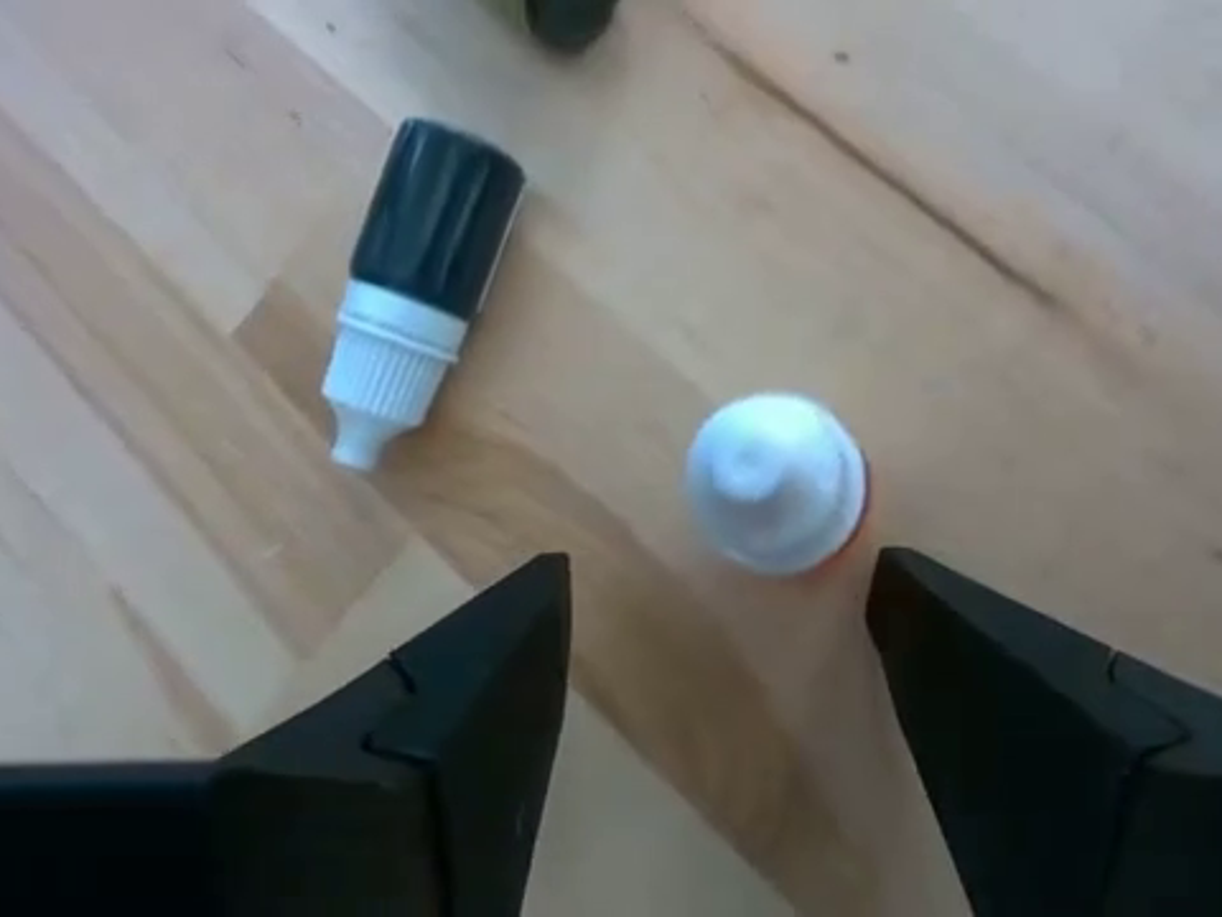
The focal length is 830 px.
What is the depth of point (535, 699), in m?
0.09
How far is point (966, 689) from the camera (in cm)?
8.3
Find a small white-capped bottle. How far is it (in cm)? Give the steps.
Position in the image: (449, 192)
Opposite edges: (349, 467), (469, 136)
Span in pixels = √((469 - 349)² + (467 - 136)²) = 352 px
True span ≈ 4.5 cm
Distance from the camera = focal length · true span / span in pixels = 830 · 4.5 / 352 = 10.6 cm
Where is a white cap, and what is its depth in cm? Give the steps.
Position in the image: (777, 459)
Opposite edges: (714, 543), (836, 421)
Span in pixels = √((836 - 714)² + (543 - 421)²) = 173 px
True span ≈ 2.0 cm
Distance from the camera = focal length · true span / span in pixels = 830 · 2.0 / 173 = 9.6 cm
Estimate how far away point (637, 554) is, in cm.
10.2
